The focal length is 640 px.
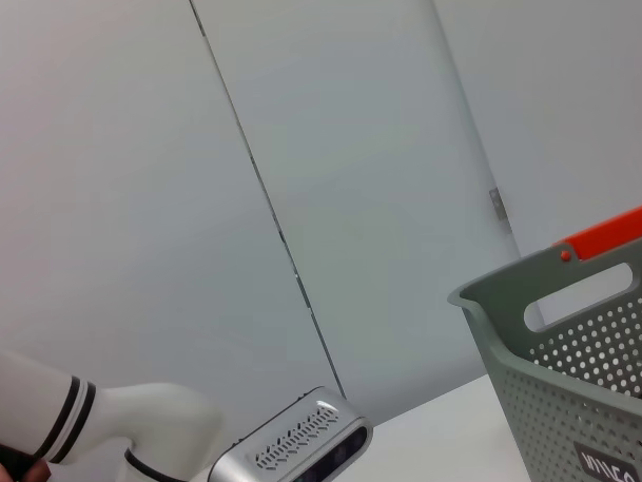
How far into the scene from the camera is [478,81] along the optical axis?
83.2cm

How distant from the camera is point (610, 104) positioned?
2.126 ft

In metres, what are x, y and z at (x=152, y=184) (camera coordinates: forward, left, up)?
(0.849, 0.223, 0.075)

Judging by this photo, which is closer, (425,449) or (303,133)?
(425,449)

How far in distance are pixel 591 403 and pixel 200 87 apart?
655mm

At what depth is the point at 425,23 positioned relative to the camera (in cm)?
85.4

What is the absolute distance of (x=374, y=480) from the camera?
0.679m

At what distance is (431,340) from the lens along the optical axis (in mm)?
891

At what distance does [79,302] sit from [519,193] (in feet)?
1.958

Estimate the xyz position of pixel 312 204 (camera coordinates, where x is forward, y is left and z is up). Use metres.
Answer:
(0.864, 0.011, 0.050)

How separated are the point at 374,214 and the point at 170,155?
0.284 m

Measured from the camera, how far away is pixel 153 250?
855mm

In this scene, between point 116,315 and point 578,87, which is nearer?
point 578,87

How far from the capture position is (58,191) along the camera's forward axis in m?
0.843

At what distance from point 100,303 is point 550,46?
25.16 inches

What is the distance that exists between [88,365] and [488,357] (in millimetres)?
598

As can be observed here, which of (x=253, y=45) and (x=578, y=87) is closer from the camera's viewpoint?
(x=578, y=87)

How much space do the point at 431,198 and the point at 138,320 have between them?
16.89 inches

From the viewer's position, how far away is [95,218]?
0.848 metres

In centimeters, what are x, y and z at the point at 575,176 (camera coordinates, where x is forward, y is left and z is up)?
(72.7, -28.8, 7.3)

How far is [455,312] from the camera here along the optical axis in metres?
0.890
